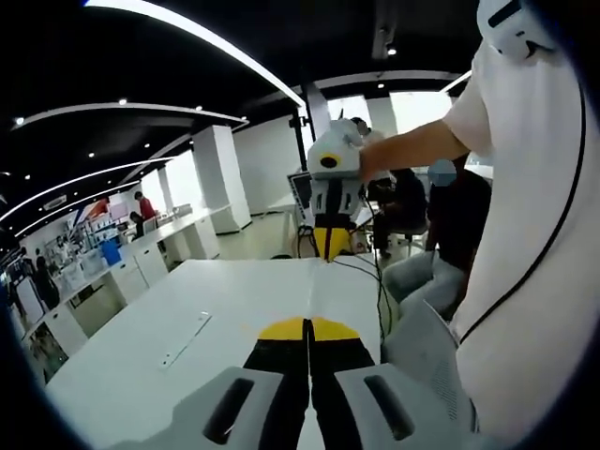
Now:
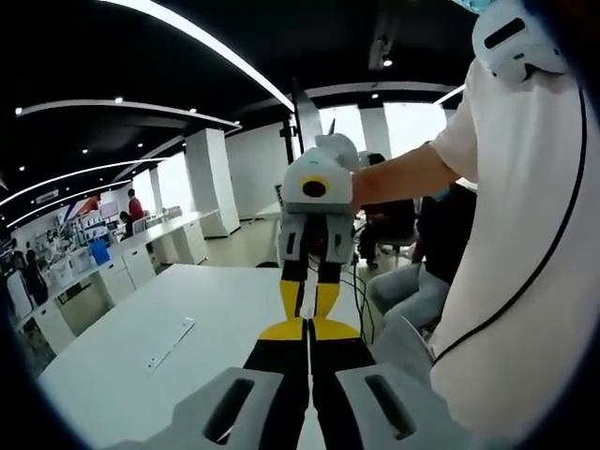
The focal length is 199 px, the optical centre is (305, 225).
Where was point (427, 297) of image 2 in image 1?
[441, 284]
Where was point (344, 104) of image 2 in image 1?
[351, 95]
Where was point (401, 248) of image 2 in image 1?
[413, 237]
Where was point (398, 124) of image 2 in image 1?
[405, 113]
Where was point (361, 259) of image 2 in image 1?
[374, 249]
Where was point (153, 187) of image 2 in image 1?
[162, 186]
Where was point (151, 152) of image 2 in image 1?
[158, 152]
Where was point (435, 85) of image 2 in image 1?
[440, 73]
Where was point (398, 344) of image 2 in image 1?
[419, 329]
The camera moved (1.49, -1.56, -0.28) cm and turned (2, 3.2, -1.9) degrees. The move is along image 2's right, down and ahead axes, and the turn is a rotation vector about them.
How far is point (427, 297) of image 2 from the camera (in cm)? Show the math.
In image 1: (441, 284)
Lens distortion: too large to triangulate
Depth by eye ~ 74.9 cm
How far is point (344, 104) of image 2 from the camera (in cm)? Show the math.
In image 1: (351, 95)
Lens distortion: too large to triangulate
Depth by eye ~ 403.6 cm
